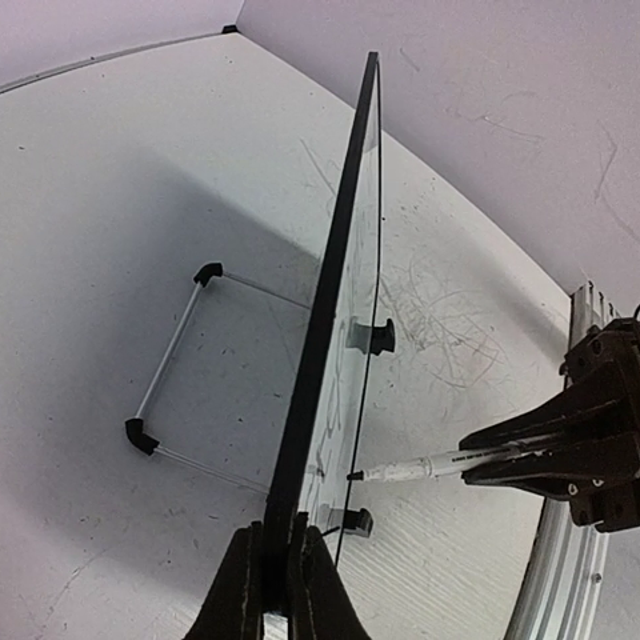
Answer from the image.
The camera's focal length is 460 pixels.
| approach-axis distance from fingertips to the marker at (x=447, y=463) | 68 millimetres |
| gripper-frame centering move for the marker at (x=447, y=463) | right 68 millimetres / down 44 millimetres |
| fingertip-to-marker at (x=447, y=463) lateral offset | right 68 millimetres |
